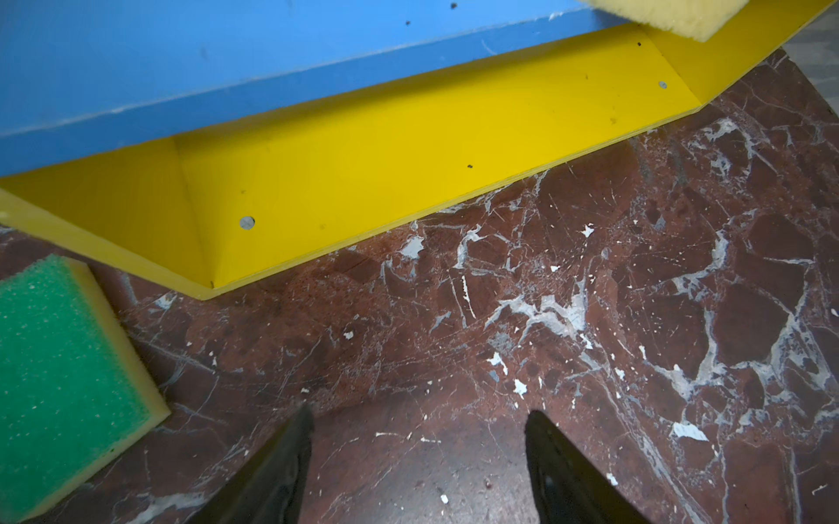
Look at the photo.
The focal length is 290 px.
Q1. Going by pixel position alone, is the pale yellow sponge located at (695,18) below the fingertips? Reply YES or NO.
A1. NO

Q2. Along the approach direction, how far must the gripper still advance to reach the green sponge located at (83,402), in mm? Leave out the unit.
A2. 51

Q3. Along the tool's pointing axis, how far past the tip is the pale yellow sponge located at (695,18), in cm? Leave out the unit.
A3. 9.5

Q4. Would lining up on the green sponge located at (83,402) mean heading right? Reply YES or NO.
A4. NO

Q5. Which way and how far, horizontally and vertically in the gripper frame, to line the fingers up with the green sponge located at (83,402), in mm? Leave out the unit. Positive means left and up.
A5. 181, -48

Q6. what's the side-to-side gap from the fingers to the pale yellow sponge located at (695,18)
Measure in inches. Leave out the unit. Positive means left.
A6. -4.8

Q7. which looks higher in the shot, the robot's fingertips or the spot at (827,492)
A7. the robot's fingertips

